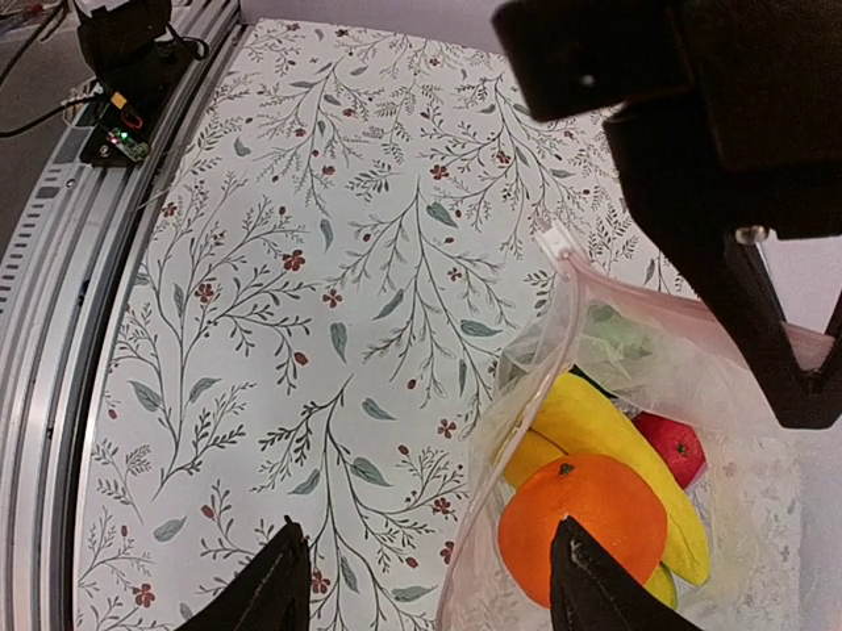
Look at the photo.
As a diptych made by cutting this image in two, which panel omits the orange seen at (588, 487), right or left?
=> Left
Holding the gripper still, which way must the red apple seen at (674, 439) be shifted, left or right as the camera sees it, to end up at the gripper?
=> Left
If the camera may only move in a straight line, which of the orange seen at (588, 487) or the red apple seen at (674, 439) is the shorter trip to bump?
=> The orange
